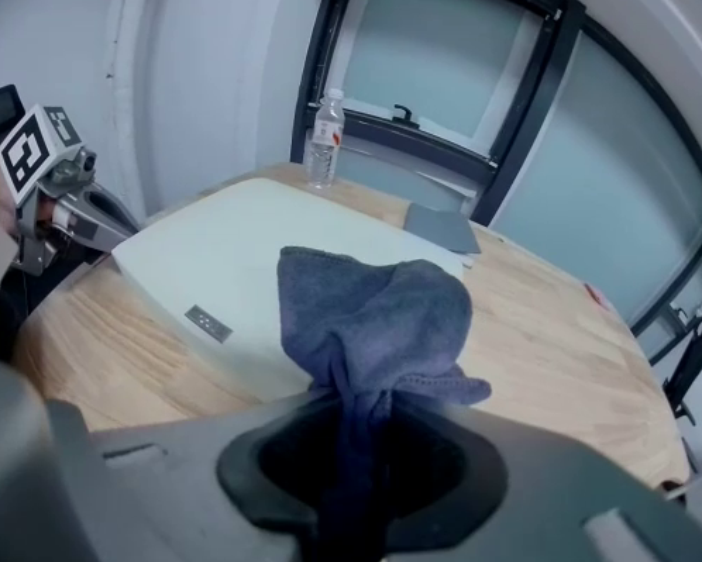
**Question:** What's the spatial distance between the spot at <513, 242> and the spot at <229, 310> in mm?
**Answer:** 788 millimeters

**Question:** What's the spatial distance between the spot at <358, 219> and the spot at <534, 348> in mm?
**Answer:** 326 millimeters

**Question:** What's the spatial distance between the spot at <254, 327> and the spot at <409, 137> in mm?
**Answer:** 952 millimeters

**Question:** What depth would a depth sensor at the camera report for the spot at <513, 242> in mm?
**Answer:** 594 millimeters

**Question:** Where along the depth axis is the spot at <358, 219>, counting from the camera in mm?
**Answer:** 277 millimeters

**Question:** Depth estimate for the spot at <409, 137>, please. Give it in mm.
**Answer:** 775 millimeters

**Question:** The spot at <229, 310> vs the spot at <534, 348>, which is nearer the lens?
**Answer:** the spot at <229, 310>

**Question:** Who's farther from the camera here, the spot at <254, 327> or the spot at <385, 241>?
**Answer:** the spot at <385, 241>

